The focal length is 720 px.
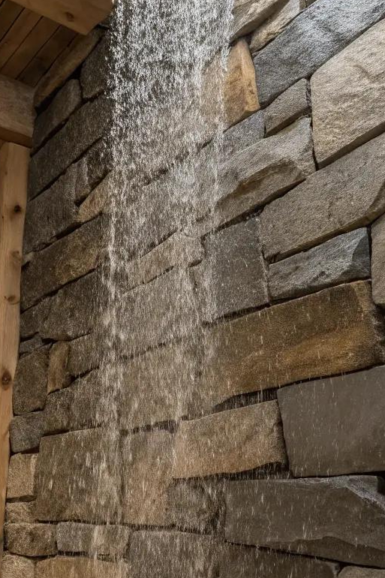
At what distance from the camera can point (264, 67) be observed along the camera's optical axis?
157cm

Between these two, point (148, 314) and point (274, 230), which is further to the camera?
point (148, 314)

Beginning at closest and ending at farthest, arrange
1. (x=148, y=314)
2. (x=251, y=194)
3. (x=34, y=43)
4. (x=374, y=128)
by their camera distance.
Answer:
(x=374, y=128) < (x=251, y=194) < (x=148, y=314) < (x=34, y=43)

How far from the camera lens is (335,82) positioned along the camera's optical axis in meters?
1.36

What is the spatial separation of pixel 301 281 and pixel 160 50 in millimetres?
952

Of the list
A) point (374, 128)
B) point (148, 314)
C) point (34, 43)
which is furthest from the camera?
point (34, 43)

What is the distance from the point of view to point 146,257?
1.87m

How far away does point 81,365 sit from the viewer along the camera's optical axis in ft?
6.79

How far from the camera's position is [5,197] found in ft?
8.42

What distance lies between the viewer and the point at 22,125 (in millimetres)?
2614

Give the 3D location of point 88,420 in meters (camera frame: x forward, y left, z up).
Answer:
(1.98, 0.28, -0.34)

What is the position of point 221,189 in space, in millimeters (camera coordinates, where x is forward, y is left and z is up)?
(1623, -67, 227)

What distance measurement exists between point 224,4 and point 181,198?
1.66 ft

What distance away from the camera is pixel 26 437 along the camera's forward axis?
7.54 feet

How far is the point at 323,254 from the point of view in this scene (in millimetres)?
1320

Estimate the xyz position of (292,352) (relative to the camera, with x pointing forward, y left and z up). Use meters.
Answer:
(1.35, -0.18, -0.11)

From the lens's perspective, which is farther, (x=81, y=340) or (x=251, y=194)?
(x=81, y=340)

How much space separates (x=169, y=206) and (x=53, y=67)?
3.43 ft

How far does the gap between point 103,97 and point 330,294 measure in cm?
122

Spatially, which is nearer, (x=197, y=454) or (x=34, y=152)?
(x=197, y=454)

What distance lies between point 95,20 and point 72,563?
156cm

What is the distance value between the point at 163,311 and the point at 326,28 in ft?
2.48

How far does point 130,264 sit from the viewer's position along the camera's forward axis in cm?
194
